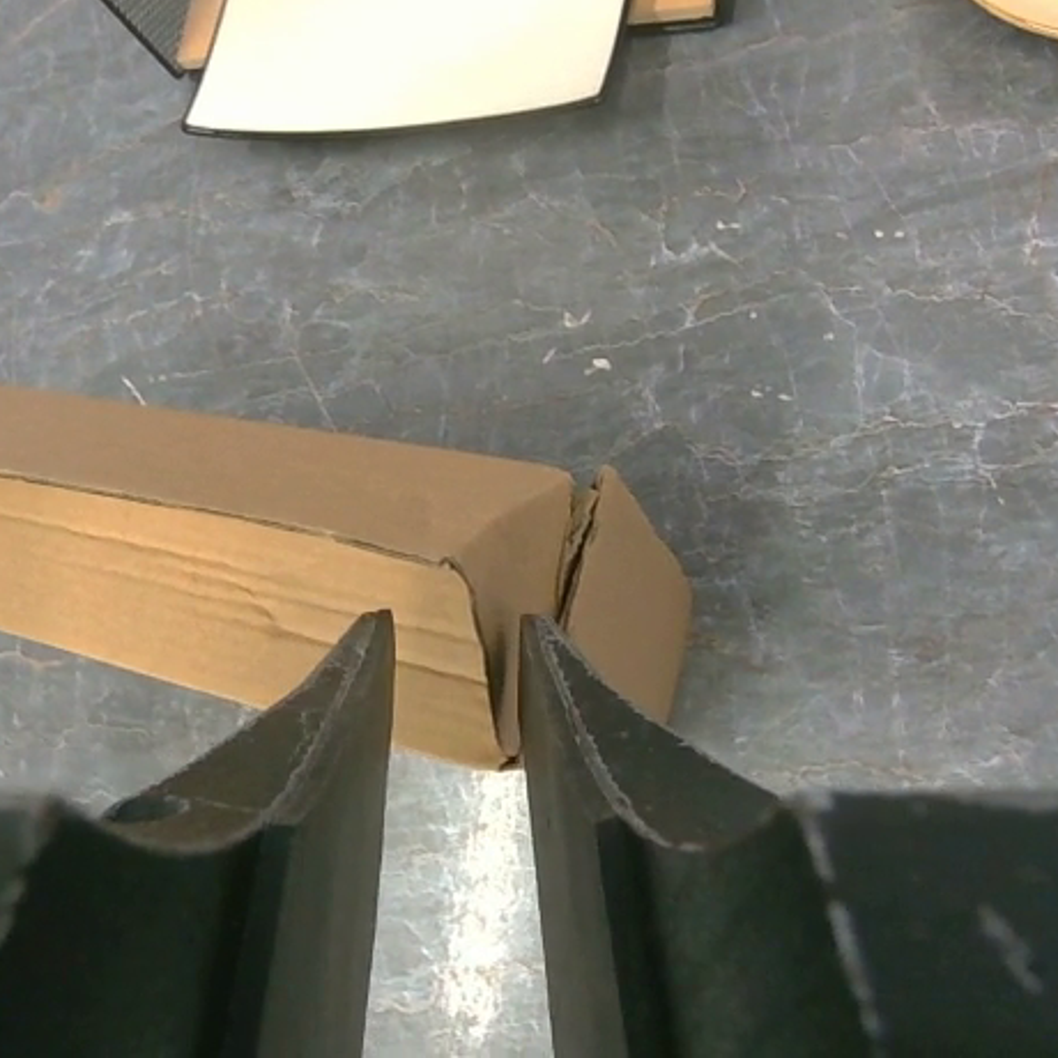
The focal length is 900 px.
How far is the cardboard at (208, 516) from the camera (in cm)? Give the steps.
Physical size ≈ 6.0 cm
Edge pixels: (185, 683), (222, 419)
Size in the image = √((222 - 185)² + (683 - 419)²) = 267 px
Depth = focal length · physical size / size in the image = 900 · 6.0 / 267 = 20.2 cm
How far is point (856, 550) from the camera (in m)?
0.325
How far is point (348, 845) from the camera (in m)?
0.090
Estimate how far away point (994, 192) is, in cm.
33.3
